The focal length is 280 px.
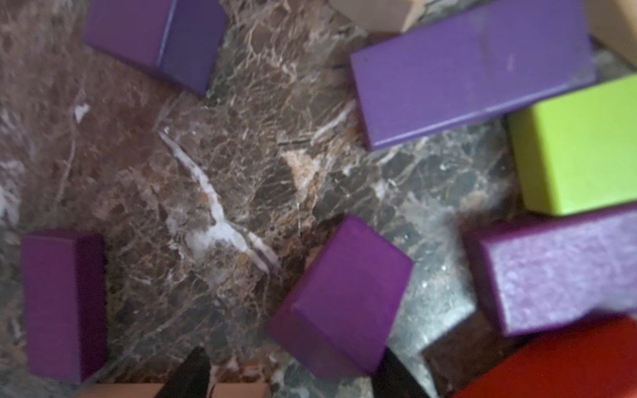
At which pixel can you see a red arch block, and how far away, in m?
[571, 392], 0.082 m

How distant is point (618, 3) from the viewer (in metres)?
0.082

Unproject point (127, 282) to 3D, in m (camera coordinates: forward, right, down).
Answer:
(0.117, -0.087, 0.035)

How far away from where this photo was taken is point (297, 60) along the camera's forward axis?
10.4cm

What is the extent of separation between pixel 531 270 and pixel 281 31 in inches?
4.31

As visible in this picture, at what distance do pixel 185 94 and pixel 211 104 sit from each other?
1.2cm

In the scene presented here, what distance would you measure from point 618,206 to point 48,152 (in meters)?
0.210

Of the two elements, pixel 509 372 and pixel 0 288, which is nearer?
pixel 509 372

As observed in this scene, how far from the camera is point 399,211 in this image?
0.343ft

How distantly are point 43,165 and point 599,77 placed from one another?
0.216 metres

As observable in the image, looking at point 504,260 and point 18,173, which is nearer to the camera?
point 504,260

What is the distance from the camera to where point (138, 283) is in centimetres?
11.7

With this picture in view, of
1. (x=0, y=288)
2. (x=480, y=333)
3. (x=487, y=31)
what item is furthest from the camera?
(x=0, y=288)

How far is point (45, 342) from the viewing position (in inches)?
4.23

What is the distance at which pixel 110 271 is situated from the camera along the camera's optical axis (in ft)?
0.387

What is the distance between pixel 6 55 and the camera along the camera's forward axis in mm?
116

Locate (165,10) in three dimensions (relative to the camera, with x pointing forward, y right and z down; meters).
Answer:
(0.077, -0.045, -0.051)

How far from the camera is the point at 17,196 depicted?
0.120 m

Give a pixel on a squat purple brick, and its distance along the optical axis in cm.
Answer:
(338, 297), 8.5 cm
